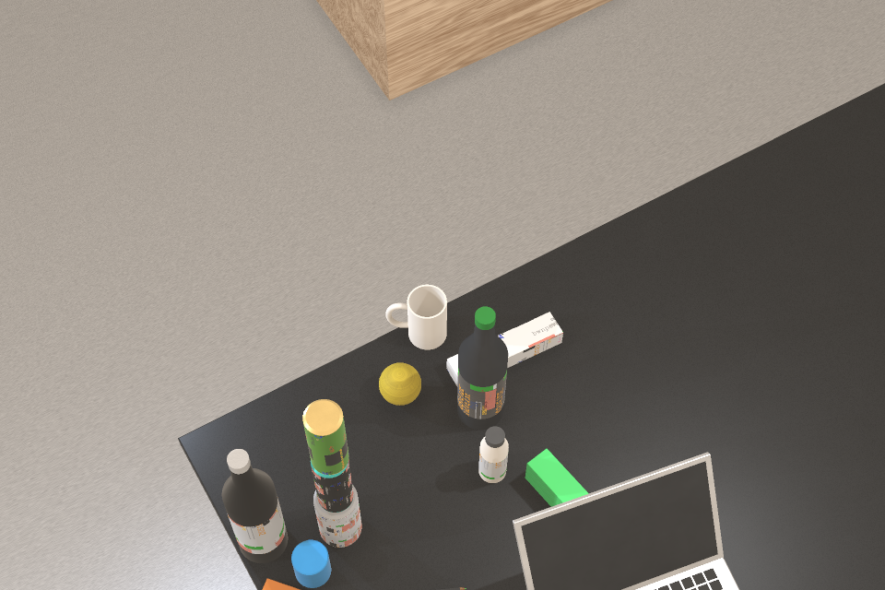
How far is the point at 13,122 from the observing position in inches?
137.83

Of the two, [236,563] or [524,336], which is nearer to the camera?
[524,336]

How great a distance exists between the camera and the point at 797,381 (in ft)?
7.233

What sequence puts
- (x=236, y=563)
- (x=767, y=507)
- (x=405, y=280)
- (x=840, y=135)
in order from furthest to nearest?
(x=405, y=280) > (x=236, y=563) > (x=840, y=135) > (x=767, y=507)

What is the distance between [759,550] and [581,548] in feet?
1.000

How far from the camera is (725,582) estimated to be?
79.20 inches

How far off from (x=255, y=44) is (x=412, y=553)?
198.3cm

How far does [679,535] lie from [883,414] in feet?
1.445

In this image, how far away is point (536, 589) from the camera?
76.78 inches

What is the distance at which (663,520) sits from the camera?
6.464ft

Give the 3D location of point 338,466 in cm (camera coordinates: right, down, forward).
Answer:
(-14.2, 23.6, 182.2)

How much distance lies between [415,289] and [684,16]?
184.7cm

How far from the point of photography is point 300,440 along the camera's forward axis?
2.149 metres

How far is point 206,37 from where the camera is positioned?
11.995ft

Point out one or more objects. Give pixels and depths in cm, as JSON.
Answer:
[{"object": "mug", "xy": [421, 326], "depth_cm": 217.3}, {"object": "cylinder", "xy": [311, 563], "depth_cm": 197.7}]

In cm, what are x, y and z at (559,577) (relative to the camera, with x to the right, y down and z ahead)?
(17.1, 41.5, 195.4)

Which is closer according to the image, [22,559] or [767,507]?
[767,507]

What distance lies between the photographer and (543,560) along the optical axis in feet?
6.345
